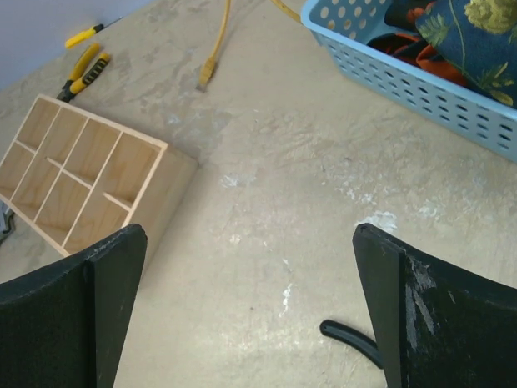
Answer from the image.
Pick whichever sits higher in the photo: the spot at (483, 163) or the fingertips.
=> The spot at (483, 163)
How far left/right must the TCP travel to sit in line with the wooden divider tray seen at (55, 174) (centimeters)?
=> Left: 26.2 cm
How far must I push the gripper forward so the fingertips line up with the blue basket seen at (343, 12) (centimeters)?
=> 23.7 cm
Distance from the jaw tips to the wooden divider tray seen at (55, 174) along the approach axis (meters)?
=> 0.239 m
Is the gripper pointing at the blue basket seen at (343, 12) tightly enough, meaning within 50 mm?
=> No
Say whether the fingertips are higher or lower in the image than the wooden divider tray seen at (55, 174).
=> Lower
